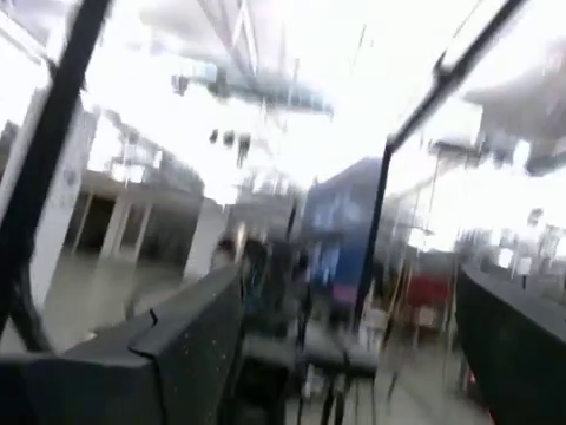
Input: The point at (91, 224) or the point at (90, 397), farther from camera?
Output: point at (91, 224)
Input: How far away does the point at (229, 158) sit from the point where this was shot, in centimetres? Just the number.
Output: 509
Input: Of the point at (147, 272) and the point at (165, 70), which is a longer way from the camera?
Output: point at (147, 272)
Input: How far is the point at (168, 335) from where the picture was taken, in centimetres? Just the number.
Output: 7
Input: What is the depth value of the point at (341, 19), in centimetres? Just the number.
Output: 347
